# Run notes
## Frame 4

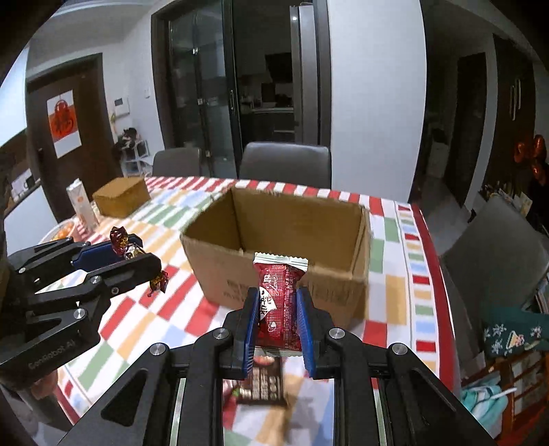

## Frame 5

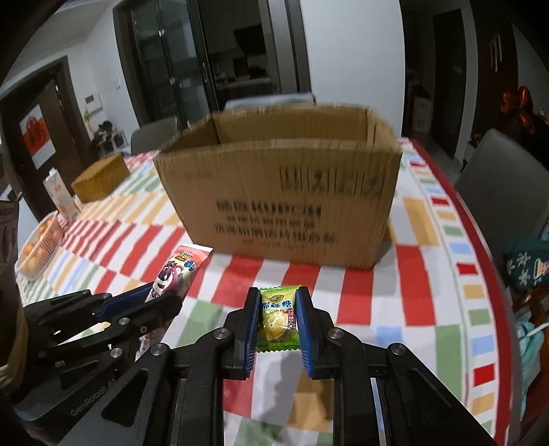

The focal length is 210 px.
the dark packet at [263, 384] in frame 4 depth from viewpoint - 8.6in.
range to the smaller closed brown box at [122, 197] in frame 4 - 23.2in.
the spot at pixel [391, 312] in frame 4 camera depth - 12.4in.
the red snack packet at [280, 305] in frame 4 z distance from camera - 4.5in.
